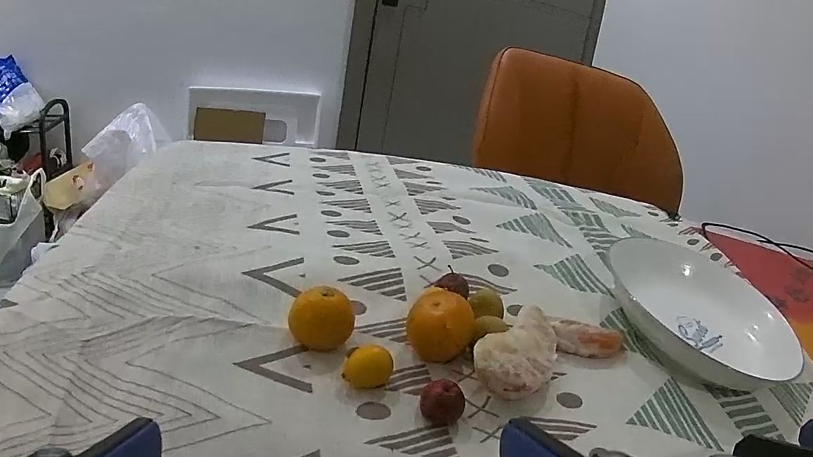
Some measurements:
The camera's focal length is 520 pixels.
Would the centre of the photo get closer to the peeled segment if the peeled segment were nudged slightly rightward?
no

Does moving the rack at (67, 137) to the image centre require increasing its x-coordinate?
yes

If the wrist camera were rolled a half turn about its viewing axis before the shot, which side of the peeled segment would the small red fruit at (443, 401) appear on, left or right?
right

